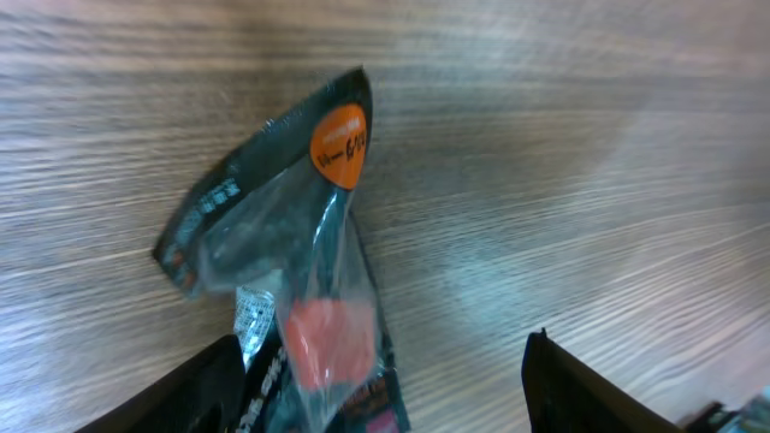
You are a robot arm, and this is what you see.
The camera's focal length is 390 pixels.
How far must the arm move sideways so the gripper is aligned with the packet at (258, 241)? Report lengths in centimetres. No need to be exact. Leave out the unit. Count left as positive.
+4

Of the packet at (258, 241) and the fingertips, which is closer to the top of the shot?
the packet at (258, 241)

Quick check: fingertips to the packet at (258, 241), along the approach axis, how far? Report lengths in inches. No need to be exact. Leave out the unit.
1

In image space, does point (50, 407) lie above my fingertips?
no

